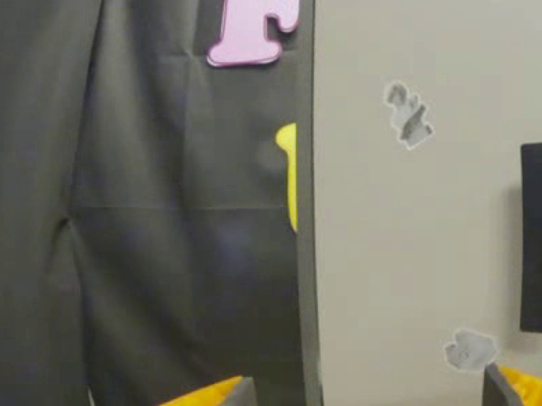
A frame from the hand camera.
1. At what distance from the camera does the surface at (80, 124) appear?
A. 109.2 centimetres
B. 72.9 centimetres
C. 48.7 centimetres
A. 109.2 centimetres
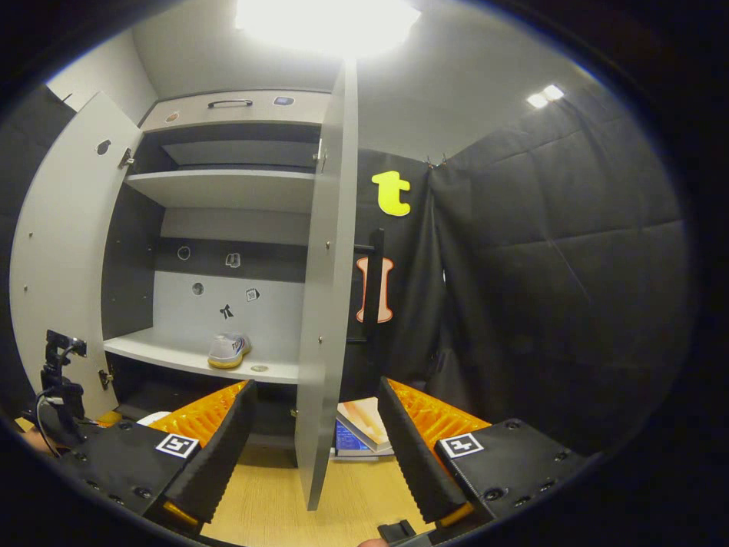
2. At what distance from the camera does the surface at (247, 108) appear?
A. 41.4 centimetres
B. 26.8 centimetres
A. 41.4 centimetres
